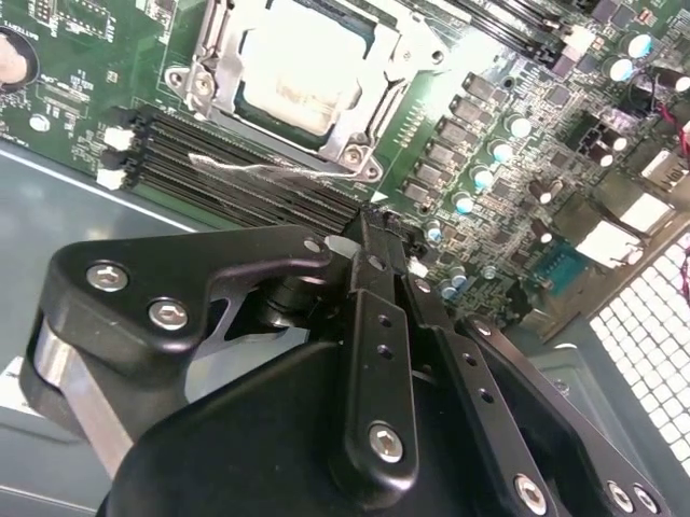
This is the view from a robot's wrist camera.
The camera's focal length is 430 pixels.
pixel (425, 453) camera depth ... 0.07 m
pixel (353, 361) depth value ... 0.08 m
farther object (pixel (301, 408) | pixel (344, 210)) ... pixel (344, 210)
